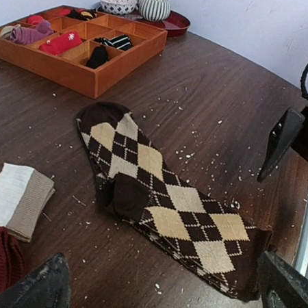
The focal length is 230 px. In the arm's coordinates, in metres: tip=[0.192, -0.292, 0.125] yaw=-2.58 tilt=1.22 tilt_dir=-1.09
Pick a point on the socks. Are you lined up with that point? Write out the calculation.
Socks: pixel (170, 199)
Spot straight below the gripper: (137, 299)
Error right in the picture: about 0.026 m
Error up in the picture: about 0.104 m
Picture right, in the arm's axes = (cos(yaw), sin(yaw)) = (cos(-2.58), sin(-2.58)) = (-0.846, -0.533)
Picture up, in the arm's axes = (-sin(yaw), cos(yaw)) = (0.533, -0.846)
Move = error right * picture right + error up * picture up = 0.026 * (-0.846, -0.533) + 0.104 * (0.533, -0.846) = (0.033, -0.102) m
Goal = tip + move = (0.192, -0.292) + (0.033, -0.102) = (0.225, -0.394) m
Length of the move = sqrt(0.033^2 + (-0.102)^2) = 0.107 m
Lined up (within 0.02 m)? 0.107 >= 0.02, so no
